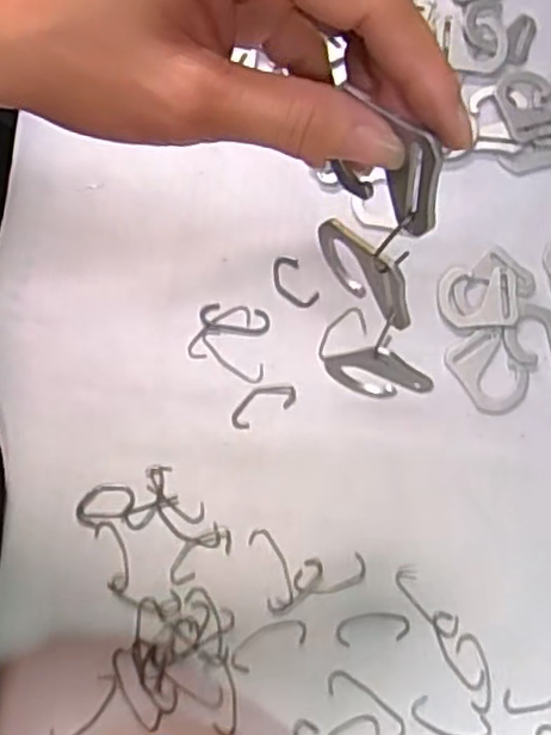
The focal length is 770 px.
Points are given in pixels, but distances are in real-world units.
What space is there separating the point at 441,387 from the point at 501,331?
1.84 inches

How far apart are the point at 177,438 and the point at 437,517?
144mm

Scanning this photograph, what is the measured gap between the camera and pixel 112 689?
15.80 inches

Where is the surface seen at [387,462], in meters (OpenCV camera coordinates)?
(0.060, 0.050, 0.415)

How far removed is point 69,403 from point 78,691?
0.469 ft

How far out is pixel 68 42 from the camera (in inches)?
7.23

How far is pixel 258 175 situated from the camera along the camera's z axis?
17.44 inches

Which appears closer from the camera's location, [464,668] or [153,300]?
[464,668]

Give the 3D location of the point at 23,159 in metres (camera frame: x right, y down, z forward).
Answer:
(-0.144, -0.119, 0.444)

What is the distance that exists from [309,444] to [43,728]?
188mm

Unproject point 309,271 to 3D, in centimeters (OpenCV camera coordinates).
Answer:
(1.9, -5.5, 43.8)

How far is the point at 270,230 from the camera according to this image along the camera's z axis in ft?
1.439

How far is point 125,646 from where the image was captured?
15.92 inches

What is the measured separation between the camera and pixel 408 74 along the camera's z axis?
18.1 centimetres

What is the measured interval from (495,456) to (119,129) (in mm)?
286

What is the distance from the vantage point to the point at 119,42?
0.181m

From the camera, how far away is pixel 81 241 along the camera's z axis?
441mm

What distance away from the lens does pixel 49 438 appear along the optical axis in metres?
0.420

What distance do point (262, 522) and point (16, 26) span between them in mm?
285
